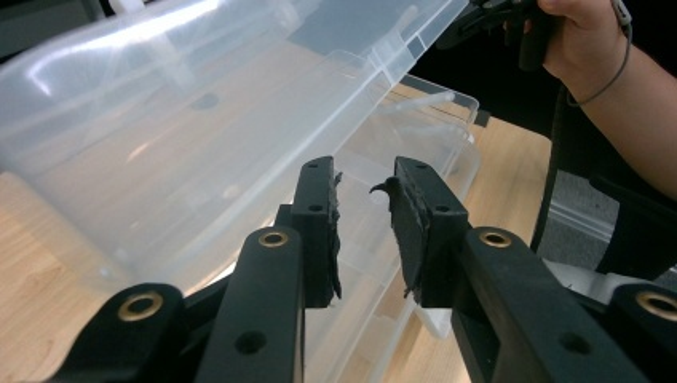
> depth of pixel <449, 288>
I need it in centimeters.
8.5 centimeters
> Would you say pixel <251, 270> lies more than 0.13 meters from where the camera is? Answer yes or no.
no
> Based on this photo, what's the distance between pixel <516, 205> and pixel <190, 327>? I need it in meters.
0.470 meters
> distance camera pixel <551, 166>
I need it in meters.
0.497 meters
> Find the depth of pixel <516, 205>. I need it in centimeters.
45.4 centimeters
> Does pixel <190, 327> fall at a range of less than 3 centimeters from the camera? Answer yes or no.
no
